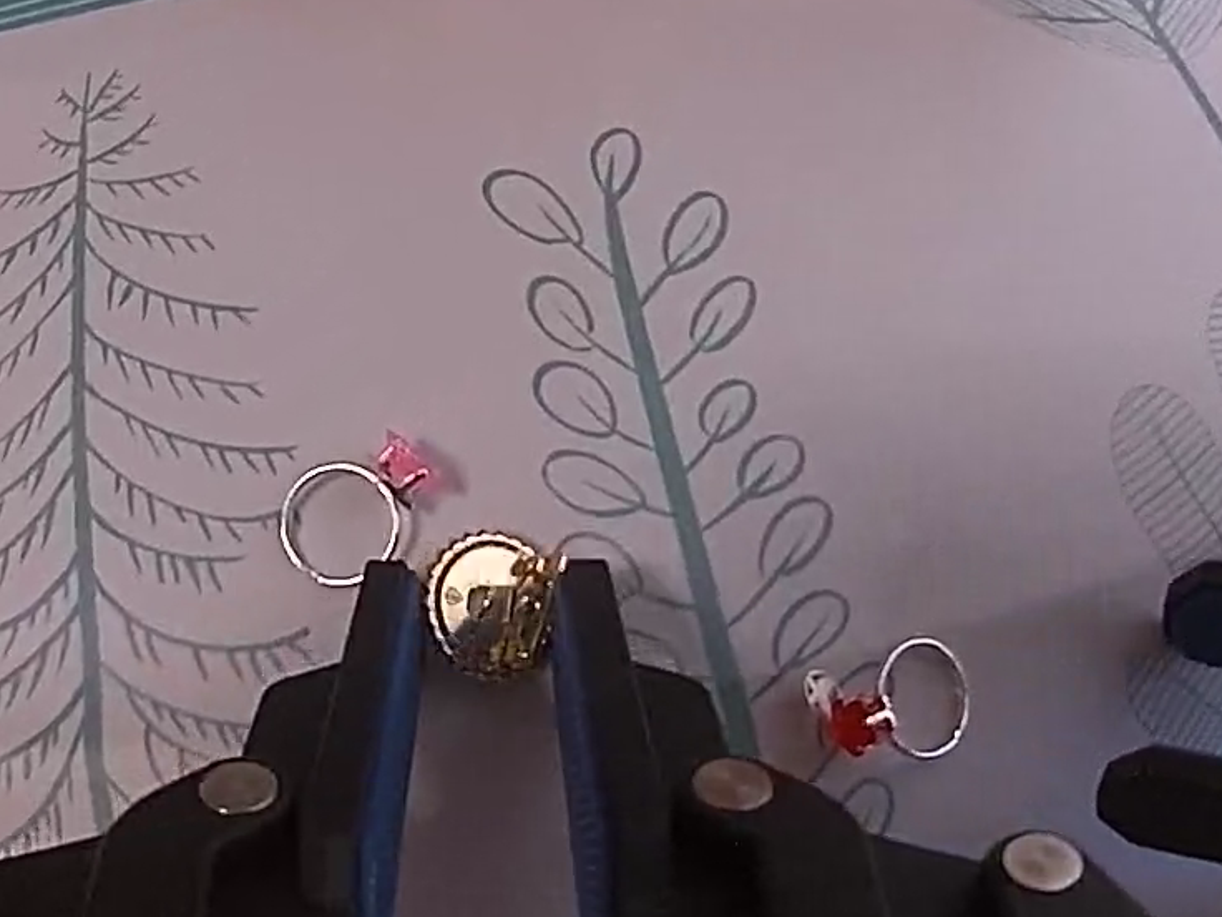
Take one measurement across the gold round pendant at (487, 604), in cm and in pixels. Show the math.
Physical size ≈ 1.9 cm
Endpoints: (478, 675), (498, 532)
Apparent size = √((498 - 478)² + (675 - 532)²) = 144 px
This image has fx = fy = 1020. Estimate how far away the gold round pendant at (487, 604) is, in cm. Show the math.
Depth = focal length × physical size / apparent size = 1020 × 1.9 / 144 = 13.5 cm
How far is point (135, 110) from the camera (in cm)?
17.0
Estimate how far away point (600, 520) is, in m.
0.14
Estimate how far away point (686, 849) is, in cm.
7.4
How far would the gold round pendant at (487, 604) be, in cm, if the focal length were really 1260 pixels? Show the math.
Depth = focal length × physical size / apparent size = 1260 × 1.9 / 144 = 16.6 cm
